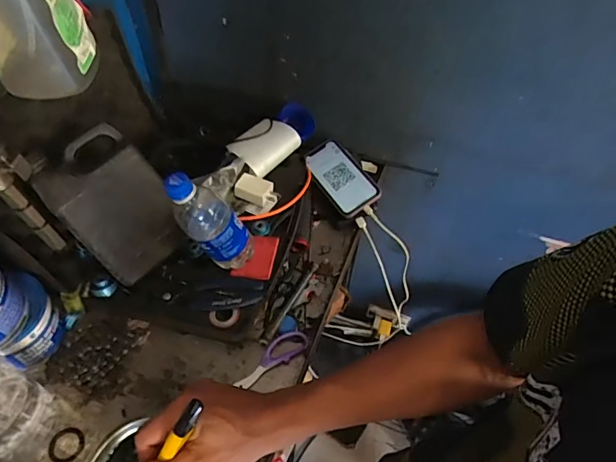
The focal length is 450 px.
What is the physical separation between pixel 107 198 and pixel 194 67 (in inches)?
14.33

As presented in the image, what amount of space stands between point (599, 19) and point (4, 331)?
2.571 ft

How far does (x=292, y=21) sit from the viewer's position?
2.207 feet

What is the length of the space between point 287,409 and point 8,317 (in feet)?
1.168

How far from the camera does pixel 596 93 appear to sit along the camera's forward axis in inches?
23.96

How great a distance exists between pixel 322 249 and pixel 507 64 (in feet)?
1.255

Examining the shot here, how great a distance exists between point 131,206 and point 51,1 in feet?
1.134

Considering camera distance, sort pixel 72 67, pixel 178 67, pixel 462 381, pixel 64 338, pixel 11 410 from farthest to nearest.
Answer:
pixel 178 67 > pixel 64 338 > pixel 11 410 > pixel 462 381 > pixel 72 67

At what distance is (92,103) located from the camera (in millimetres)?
654

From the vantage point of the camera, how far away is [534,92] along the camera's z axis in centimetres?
65.0

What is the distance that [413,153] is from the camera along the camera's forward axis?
2.638 feet

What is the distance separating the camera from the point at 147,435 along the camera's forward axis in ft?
1.292

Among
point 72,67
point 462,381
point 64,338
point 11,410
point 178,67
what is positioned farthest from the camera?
point 178,67

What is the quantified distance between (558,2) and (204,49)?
1.794 ft

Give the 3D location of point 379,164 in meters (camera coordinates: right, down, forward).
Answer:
(0.134, -0.124, 0.846)

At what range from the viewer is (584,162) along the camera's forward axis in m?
0.683

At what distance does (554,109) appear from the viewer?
2.142 feet

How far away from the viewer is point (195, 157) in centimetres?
77.2

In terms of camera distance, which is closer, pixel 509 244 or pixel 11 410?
pixel 11 410

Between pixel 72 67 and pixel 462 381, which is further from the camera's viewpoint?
pixel 462 381

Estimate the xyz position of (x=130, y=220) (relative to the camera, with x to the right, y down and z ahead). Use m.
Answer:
(-0.229, -0.013, 0.595)

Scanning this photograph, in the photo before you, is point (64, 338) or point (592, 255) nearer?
point (592, 255)

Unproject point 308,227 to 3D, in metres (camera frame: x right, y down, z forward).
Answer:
(0.000, -0.005, 0.748)
